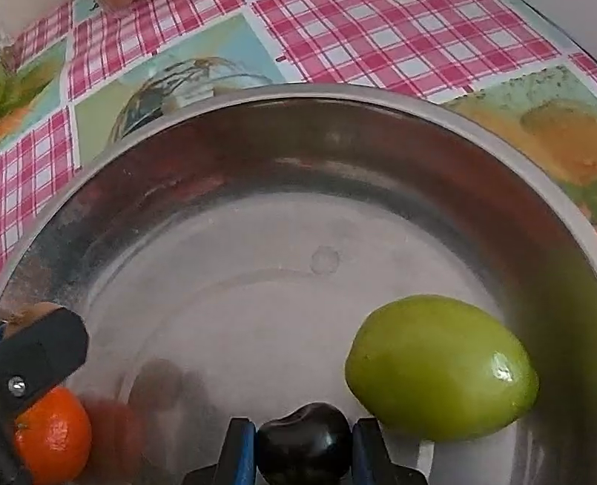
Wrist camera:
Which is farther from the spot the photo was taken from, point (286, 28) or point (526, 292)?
point (286, 28)
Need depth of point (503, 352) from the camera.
about 0.103 m
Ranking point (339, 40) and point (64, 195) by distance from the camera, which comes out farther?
point (339, 40)
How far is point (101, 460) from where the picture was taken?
about 0.146 m
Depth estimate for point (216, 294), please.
about 0.165 m
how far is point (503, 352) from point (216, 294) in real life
about 0.103 m
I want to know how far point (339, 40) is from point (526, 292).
about 0.153 m
